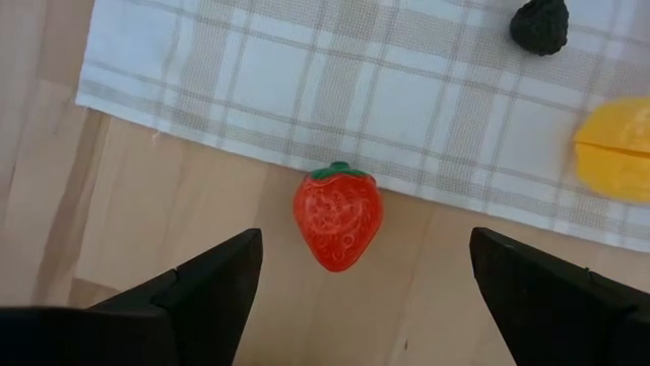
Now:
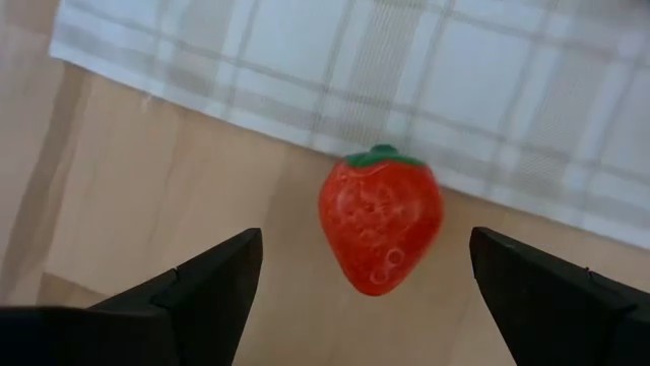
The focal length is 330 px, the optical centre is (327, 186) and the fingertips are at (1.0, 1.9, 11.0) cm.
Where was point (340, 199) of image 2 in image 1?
[308, 202]
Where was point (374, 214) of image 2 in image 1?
[331, 211]
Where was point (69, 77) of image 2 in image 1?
[91, 120]
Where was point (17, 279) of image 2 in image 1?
[50, 285]
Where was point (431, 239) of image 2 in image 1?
[374, 226]
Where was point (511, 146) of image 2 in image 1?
[433, 157]
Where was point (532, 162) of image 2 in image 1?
[449, 168]
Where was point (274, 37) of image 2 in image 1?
[254, 84]
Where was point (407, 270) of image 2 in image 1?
[360, 251]
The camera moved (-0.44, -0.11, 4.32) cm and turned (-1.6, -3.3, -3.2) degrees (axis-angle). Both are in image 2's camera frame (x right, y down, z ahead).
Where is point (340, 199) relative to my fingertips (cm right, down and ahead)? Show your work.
Match in image 1: (308, 202)
Lens distortion: small
Without the rotation = (308, 202) rotated by (1.6, 3.3, 3.2) degrees = (326, 192)
Parallax in x = 326 − 340 = -14 px
Pixels from centre = 326 − 327 = -1 px
Depth = (focal length × move right − pixels from centre × move ahead) / parallax = (330 × (-0.44) − (-1) × 4.32) / (-14) = (-145.2 − (-4.32)) / (-14) = -140.88 / (-14) = 10.1 cm
Right of the camera = (x − centre x) × depth / focal length = (340 − 327) × 10.1 / 330 = 0.4 cm
Down from the camera = (y − centre y) × depth / focal length = (199 − 186) × 10.1 / 330 = 0.4 cm
Offset = (right, down, depth) − fingertips = (0.4, 0.4, 10.1) − (1.0, 1.9, 11.0) = (-0.6, -1.5, -0.9) cm
Between the fingers? maybe
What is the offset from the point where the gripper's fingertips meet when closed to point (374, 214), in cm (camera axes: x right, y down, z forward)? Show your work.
Match in image 1: (331, 211)
Lens distortion: small
Without the rotation = (331, 211) rotated by (1.6, 3.3, 3.2) degrees = (349, 203)
Parallax in x = 349 − 374 = -25 px
Pixels from centre = 349 − 327 = 22 px
Depth = (focal length × move right − pixels from centre × move ahead) / parallax = (330 × (-0.44) − 22 × 4.32) / (-25) = (-145.2 − 95.04) / (-25) = -240.24 / (-25) = 9.6 cm
Right of the camera = (x − centre x) × depth / focal length = (374 − 327) × 9.6 / 330 = 1.4 cm
Down from the camera = (y − centre y) × depth / focal length = (214 − 186) × 9.6 / 330 = 0.8 cm
Offset = (right, down, depth) − fingertips = (1.4, 0.8, 9.6) − (1.0, 1.9, 11.0) = (0.4, -1.1, -1.4) cm
Between the fingers? maybe
